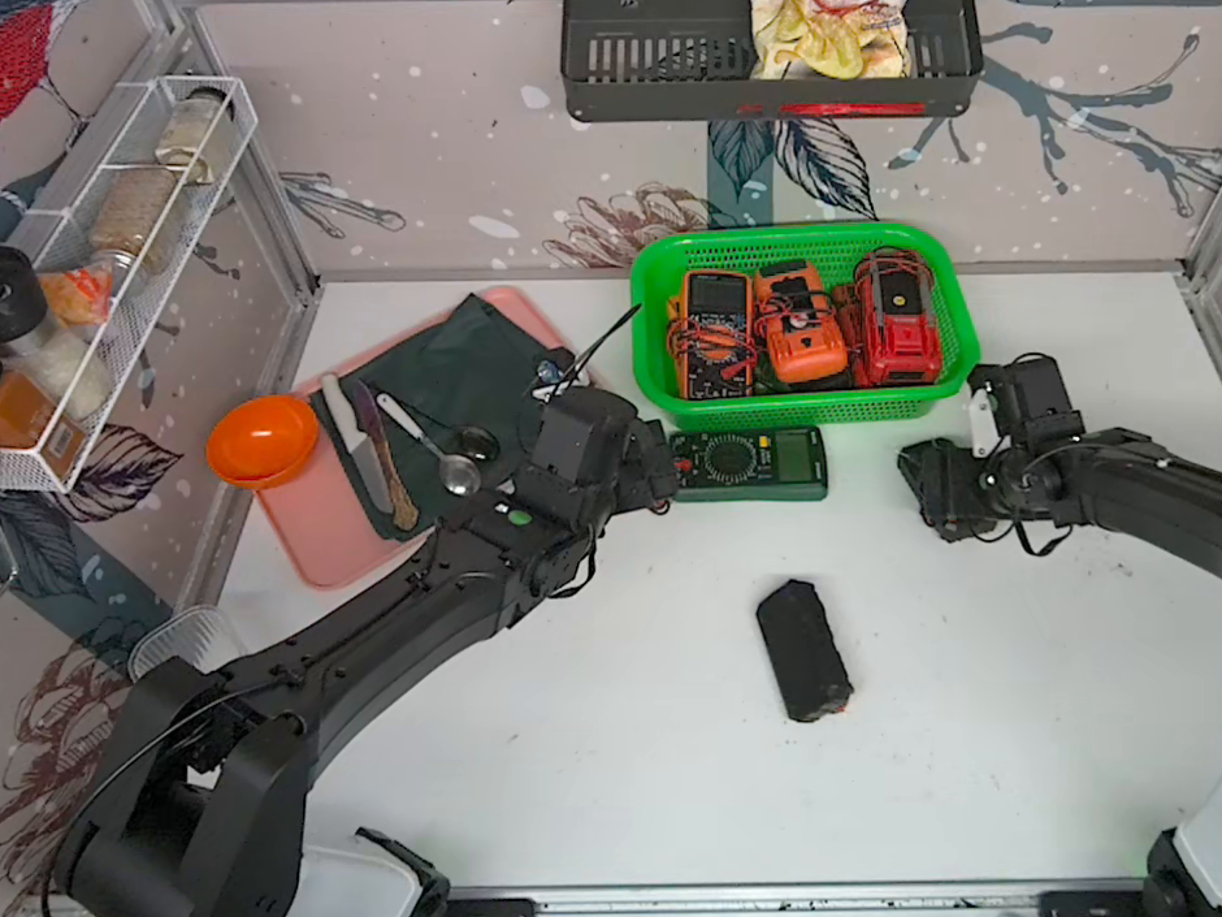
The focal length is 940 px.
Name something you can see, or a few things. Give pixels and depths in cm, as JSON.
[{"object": "large orange multimeter", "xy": [804, 337], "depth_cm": 104.3}, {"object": "black rectangular case", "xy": [813, 677], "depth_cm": 87.0}, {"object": "small orange-black multimeter", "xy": [711, 316], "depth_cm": 106.1}, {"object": "orange plastic bowl", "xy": [264, 440], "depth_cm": 103.3}, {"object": "white wire spice rack", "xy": [66, 299], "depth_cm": 69.5}, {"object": "knife on cutting board", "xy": [355, 409], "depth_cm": 109.0}]
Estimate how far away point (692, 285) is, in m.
1.077
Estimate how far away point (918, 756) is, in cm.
84.9
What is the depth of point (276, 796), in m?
0.417
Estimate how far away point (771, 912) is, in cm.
77.5
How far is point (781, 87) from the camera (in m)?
0.898
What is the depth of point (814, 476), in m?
1.007
